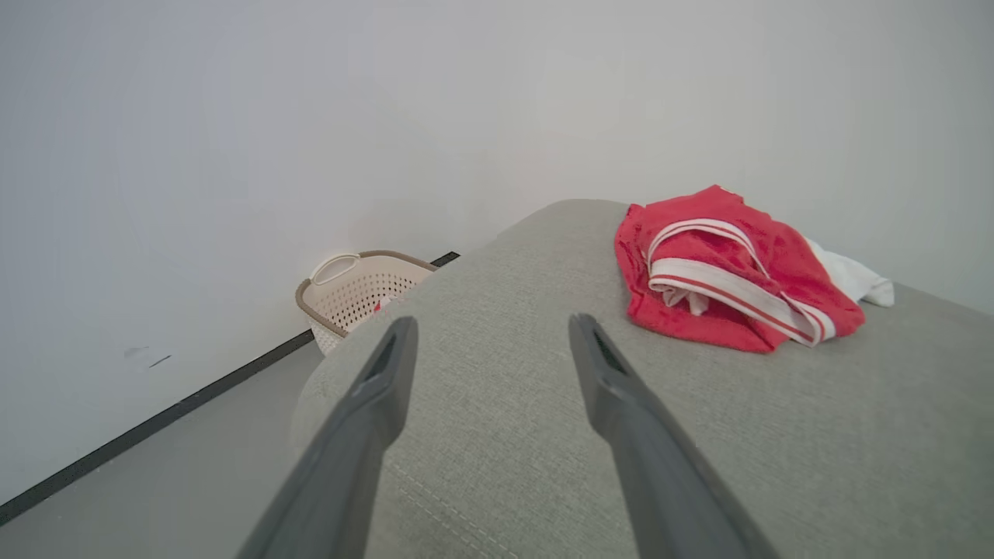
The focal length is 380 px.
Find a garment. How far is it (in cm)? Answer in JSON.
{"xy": [705, 251], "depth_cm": 30.5}
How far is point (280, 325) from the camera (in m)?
0.80
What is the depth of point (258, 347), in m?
0.78
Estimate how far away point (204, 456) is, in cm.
63.5
